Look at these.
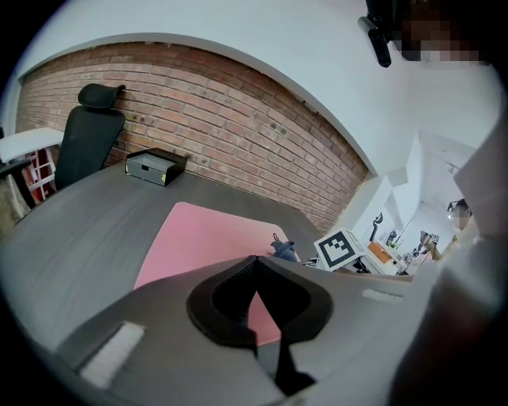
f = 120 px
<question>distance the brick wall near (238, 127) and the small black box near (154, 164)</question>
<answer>Around 46.1 cm, point to point.</answer>
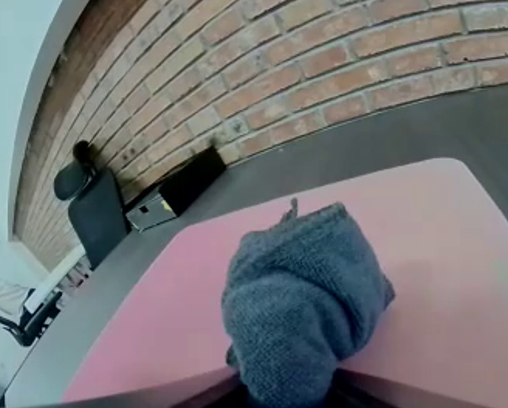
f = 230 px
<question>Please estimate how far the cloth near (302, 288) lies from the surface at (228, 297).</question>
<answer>Looks like 3.1 cm.</answer>
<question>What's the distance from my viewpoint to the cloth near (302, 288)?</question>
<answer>It's about 8.1 cm away.</answer>
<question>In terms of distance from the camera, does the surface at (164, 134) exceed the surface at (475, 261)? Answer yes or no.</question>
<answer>yes</answer>
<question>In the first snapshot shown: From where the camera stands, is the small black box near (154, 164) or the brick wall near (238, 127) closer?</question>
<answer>Pretty sure it's the small black box.</answer>
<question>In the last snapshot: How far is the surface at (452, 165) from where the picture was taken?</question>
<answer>The camera is 19.8 cm from the surface at (452, 165).</answer>
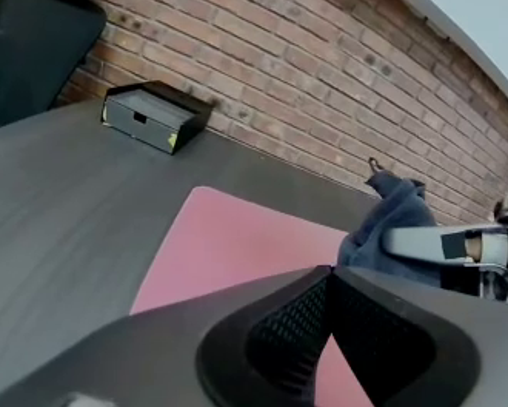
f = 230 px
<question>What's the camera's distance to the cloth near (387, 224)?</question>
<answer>Roughly 19.2 cm from the viewpoint.</answer>
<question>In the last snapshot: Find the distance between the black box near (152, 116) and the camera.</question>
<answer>About 51.2 cm.</answer>
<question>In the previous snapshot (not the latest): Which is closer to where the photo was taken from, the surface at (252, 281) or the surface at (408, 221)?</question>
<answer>The surface at (252, 281) is nearer the lens.</answer>
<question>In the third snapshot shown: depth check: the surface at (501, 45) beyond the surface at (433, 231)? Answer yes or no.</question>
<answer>yes</answer>
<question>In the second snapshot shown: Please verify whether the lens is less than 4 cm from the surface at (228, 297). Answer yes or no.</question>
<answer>no</answer>
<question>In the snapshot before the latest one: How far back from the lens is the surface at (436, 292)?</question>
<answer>I'd say 10.8 cm.</answer>
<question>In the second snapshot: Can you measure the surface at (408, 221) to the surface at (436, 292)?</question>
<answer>Around 7.6 cm.</answer>
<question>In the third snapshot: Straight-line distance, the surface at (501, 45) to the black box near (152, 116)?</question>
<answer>Around 108.4 cm, point to point.</answer>
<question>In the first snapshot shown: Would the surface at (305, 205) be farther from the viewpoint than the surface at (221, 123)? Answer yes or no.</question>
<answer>yes</answer>
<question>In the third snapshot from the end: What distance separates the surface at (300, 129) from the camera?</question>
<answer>Around 68.2 cm.</answer>
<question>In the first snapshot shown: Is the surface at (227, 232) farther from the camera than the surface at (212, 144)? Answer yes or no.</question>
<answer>no</answer>
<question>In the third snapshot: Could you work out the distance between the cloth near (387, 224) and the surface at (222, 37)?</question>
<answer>It comes to 70.8 cm.</answer>
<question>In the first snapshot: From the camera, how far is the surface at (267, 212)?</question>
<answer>64.1 cm or so.</answer>
